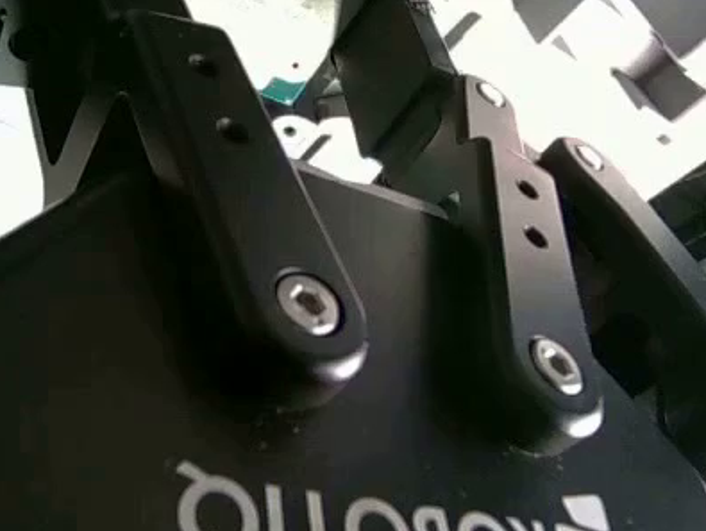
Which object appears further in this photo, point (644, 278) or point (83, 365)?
point (644, 278)

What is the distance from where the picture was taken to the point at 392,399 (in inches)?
3.13

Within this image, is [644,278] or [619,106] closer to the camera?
[644,278]

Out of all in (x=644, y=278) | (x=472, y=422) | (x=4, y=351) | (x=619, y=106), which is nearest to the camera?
(x=4, y=351)

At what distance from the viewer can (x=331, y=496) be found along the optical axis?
0.224ft

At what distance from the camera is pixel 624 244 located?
0.405ft

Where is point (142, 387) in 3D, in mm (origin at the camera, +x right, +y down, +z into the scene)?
(-20, 12, 66)

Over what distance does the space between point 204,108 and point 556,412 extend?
5.3 cm

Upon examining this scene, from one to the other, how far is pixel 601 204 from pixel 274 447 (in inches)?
3.24

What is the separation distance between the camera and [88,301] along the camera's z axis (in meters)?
0.07

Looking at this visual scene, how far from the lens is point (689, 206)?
189.9 cm

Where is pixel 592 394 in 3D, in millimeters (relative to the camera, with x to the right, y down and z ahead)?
(27, 15, 85)

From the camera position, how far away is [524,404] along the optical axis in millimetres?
81

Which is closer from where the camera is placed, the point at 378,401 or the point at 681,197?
the point at 378,401

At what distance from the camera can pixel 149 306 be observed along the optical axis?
0.238 ft

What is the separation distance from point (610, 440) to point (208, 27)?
76 mm

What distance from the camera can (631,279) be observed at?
12.2 centimetres

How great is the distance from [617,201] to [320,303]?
0.07 meters

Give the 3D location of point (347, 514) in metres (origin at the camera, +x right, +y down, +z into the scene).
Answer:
(-0.001, 0.023, 0.068)

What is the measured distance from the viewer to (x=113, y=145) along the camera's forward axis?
0.312 ft

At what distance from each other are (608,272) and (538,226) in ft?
0.09

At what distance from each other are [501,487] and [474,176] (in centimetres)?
4.8

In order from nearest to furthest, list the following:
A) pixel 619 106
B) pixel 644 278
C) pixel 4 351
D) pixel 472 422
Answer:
pixel 4 351
pixel 472 422
pixel 644 278
pixel 619 106
